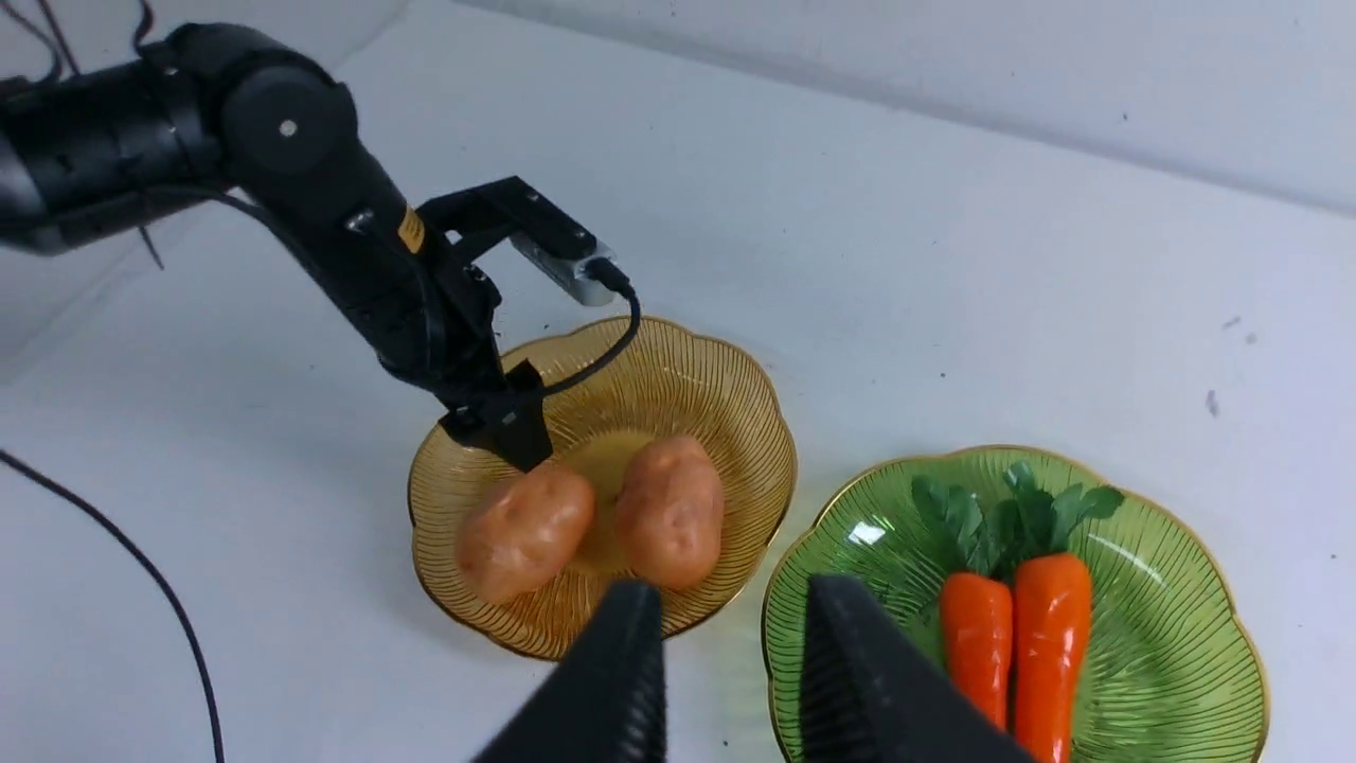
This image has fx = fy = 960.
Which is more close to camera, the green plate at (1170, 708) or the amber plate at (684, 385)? green plate
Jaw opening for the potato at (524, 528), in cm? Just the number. 5.9
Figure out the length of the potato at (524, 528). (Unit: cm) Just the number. 8.7
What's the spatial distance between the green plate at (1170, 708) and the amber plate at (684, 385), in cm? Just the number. 33.2
